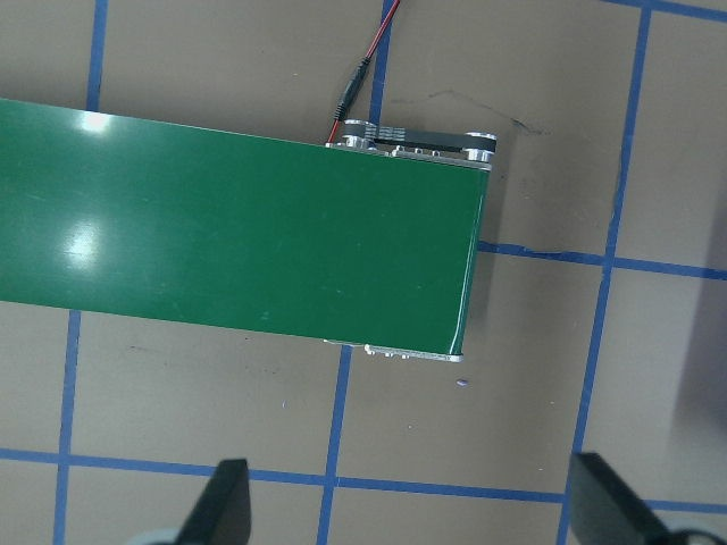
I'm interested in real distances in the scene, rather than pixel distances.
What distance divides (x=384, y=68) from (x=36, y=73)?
29.7cm

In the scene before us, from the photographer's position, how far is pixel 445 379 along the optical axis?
0.500 m

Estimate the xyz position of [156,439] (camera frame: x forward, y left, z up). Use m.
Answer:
(0.484, 0.196, -0.156)

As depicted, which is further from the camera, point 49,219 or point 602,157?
point 602,157

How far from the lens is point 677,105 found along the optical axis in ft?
1.609

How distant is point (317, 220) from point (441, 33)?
0.210 metres

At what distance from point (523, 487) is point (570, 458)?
5.5cm

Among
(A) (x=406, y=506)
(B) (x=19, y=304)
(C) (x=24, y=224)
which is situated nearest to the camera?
(C) (x=24, y=224)

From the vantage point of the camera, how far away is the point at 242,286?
0.408 meters

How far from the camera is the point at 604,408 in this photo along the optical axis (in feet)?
1.692

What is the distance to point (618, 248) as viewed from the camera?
0.500m

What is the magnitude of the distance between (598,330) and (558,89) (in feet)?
0.759

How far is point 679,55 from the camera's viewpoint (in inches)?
19.12

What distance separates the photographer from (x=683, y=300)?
511 mm

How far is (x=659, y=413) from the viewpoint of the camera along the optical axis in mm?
521

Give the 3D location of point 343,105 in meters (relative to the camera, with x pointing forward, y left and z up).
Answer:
(0.460, 0.022, 0.146)

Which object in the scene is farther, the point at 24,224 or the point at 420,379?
the point at 420,379

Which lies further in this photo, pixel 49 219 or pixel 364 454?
pixel 364 454

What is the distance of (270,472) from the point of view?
19.53 inches

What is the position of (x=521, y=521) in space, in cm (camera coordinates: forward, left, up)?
(52.2, -15.3, -24.9)

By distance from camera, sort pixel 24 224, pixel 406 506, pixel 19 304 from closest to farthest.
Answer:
1. pixel 24 224
2. pixel 19 304
3. pixel 406 506

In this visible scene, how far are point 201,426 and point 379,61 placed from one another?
369mm

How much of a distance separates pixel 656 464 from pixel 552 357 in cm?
16.0
